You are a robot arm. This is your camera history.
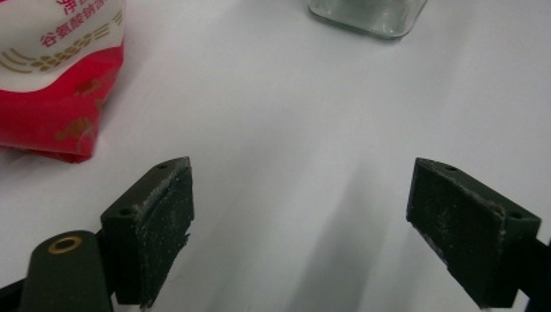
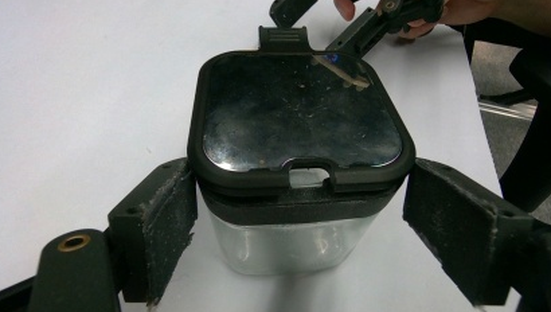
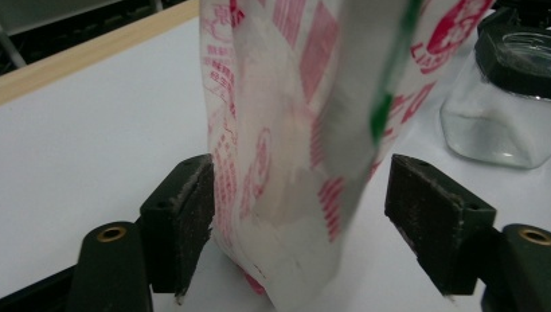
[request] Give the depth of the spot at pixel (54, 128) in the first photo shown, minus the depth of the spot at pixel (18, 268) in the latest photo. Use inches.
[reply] -2.6
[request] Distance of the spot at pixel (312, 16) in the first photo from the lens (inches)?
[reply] 8.0
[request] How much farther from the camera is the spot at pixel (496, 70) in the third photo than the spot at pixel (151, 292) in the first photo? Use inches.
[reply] 4.7
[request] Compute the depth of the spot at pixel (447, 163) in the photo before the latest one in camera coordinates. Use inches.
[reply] 8.1
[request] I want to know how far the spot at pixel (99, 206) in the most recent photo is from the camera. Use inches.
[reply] 8.0
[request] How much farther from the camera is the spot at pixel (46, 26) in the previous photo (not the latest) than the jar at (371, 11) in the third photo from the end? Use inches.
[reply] 3.7
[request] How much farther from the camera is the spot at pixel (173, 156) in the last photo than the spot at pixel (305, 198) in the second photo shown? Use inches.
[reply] 5.9
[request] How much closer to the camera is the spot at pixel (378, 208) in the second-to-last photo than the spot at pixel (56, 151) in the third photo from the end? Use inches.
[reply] 1.1
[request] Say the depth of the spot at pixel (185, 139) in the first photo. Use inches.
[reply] 5.5
